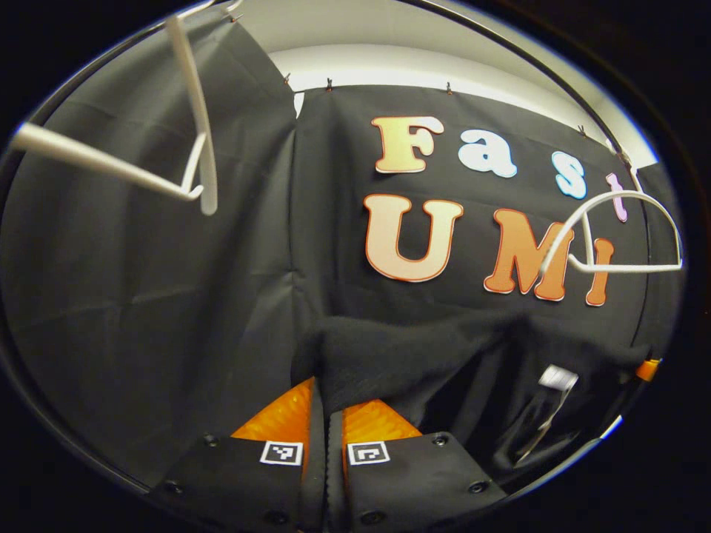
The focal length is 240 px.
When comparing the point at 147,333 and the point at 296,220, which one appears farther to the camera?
the point at 296,220

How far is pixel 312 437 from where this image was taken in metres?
0.072

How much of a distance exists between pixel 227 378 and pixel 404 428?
682 millimetres

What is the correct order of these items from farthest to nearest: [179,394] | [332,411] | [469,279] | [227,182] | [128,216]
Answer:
[469,279] > [227,182] > [179,394] > [128,216] > [332,411]

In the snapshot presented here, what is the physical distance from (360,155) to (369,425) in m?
0.945

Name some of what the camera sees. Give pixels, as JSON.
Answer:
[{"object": "dark garment", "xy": [416, 355]}]

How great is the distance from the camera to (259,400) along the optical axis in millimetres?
667

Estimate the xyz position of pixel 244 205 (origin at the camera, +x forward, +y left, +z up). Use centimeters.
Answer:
(60.4, 31.2, 20.2)

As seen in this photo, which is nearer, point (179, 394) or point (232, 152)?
point (179, 394)

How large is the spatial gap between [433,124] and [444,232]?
21.88 inches

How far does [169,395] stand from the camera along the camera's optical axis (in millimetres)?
343

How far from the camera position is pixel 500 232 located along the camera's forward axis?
68.3 cm

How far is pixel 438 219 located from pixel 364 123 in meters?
0.585

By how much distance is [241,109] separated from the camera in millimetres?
521

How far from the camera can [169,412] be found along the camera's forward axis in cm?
32.7

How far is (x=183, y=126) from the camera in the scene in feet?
1.088

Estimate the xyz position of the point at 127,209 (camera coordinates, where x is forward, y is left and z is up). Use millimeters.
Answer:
(257, 391, 118)

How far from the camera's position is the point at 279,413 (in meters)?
0.088
